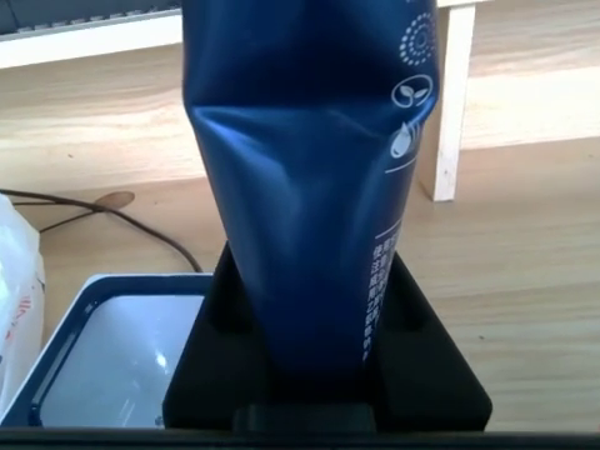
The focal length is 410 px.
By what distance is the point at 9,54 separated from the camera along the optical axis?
30.9cm

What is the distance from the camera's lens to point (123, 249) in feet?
1.210

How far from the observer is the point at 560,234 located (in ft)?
1.062

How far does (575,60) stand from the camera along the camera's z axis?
1.404 feet

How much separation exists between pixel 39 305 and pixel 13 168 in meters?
0.283

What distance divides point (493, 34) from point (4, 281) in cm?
47.2

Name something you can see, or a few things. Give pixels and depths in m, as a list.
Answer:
- pouch [313, 163]: 0.052 m

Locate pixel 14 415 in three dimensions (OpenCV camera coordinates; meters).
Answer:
(-0.113, 0.076, 0.154)

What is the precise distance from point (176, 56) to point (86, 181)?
0.194 m

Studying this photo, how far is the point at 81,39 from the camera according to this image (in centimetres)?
30.7

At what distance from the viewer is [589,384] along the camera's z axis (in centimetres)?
22.1

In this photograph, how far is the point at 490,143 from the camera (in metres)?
0.471

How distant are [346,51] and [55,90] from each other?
47.4 cm

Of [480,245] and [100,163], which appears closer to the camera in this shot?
[480,245]

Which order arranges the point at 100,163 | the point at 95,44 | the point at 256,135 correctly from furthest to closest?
1. the point at 100,163
2. the point at 95,44
3. the point at 256,135

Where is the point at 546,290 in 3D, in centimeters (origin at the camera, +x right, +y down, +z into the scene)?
(16.2, 4.3, 27.8)

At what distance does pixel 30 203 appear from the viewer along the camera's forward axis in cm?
43.2

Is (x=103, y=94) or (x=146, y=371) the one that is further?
(x=103, y=94)
